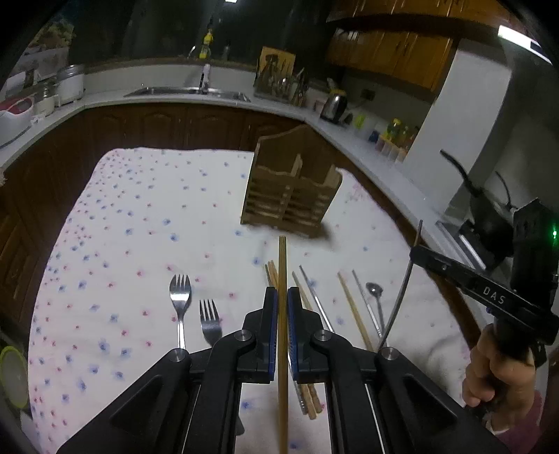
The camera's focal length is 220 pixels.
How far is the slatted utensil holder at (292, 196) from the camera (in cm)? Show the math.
Real size: about 14.7 cm
Edge pixels: (250, 169), (339, 187)
Apparent size = sqrt((339 - 250)^2 + (187 - 169)^2) = 91 px
Distance = focal length * real size / apparent size = 220 * 14.7 / 91 = 35.5 cm
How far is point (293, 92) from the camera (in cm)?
138.9
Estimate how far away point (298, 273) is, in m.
0.346
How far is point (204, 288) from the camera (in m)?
0.277
